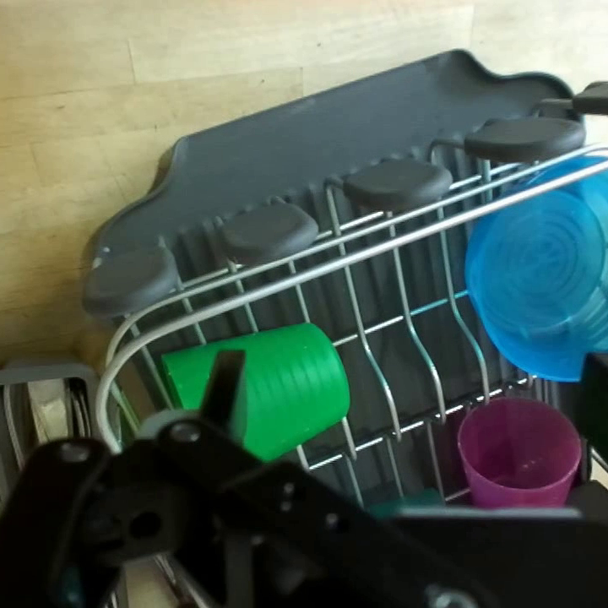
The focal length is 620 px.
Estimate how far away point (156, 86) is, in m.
0.33
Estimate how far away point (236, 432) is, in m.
0.13
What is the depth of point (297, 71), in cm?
34.3
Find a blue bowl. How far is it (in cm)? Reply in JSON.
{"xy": [579, 254], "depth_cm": 38.0}
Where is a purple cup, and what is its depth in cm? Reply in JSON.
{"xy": [519, 442], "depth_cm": 43.6}
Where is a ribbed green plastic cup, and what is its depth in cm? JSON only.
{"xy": [294, 372], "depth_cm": 31.2}
